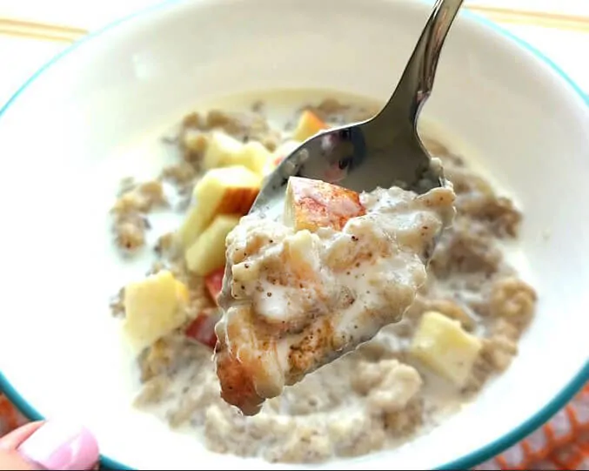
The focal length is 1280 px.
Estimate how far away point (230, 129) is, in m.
0.38
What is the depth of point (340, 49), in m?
0.38
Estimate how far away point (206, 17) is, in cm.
37.6
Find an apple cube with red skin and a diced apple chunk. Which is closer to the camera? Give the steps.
Apple cube with red skin: pixel (319, 205), depth ≈ 26.7 cm
Diced apple chunk: pixel (154, 308), depth ≈ 32.2 cm
Comparison: 26.7 < 32.2
Answer: apple cube with red skin
